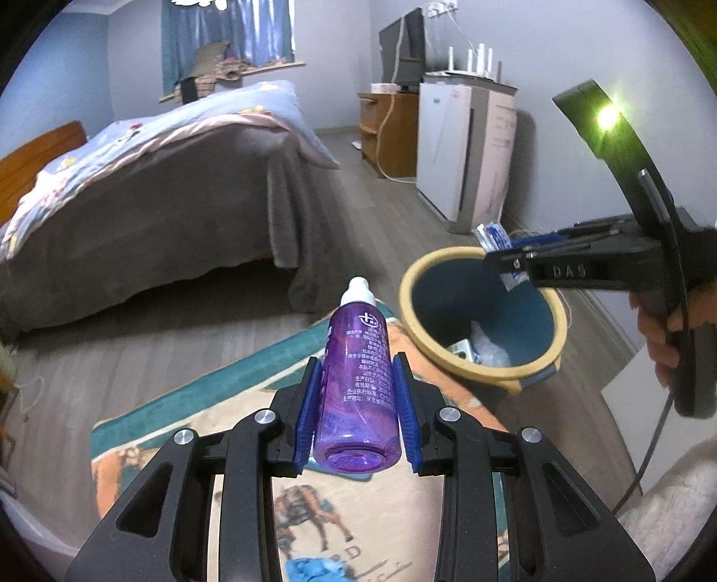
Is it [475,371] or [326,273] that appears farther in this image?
[326,273]

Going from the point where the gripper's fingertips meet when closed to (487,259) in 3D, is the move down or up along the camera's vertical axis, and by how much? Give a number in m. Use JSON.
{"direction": "up", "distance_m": 0.063}

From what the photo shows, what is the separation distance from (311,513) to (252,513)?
238 millimetres

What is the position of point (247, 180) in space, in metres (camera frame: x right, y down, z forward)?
(-0.240, -0.248, 0.524)

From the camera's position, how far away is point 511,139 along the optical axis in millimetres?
750

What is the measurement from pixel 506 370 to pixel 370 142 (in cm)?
150.8

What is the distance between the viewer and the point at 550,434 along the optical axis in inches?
17.01

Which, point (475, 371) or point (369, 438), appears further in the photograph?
point (475, 371)

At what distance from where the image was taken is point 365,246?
94.2 centimetres

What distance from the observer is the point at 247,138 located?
485 millimetres

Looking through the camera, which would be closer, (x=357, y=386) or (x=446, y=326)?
(x=357, y=386)

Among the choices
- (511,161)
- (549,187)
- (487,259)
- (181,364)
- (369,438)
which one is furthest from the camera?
(511,161)

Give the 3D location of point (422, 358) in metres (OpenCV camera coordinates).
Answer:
(0.078, 0.077, 0.328)

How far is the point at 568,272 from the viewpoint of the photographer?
10.8 cm

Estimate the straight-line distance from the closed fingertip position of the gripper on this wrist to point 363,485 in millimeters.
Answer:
183

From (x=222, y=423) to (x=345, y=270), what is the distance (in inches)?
24.87

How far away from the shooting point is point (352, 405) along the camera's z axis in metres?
0.089

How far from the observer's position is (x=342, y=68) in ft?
7.039

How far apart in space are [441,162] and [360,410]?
1040 millimetres

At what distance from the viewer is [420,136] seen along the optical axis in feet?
3.365

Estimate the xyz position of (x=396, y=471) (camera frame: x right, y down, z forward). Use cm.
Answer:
(3.8, 17.7, 23.6)

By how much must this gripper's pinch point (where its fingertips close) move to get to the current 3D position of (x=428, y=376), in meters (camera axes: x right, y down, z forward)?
(0.082, 0.060, 0.178)

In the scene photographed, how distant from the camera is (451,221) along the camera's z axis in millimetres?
974

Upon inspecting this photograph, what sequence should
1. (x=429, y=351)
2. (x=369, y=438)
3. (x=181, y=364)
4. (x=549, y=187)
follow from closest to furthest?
(x=369, y=438) < (x=429, y=351) < (x=181, y=364) < (x=549, y=187)

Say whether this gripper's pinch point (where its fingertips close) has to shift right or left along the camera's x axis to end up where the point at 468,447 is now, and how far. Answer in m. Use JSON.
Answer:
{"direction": "right", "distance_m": 0.029}

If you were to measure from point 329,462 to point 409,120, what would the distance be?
1.510m

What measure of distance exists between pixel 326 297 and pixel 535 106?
97.2 cm
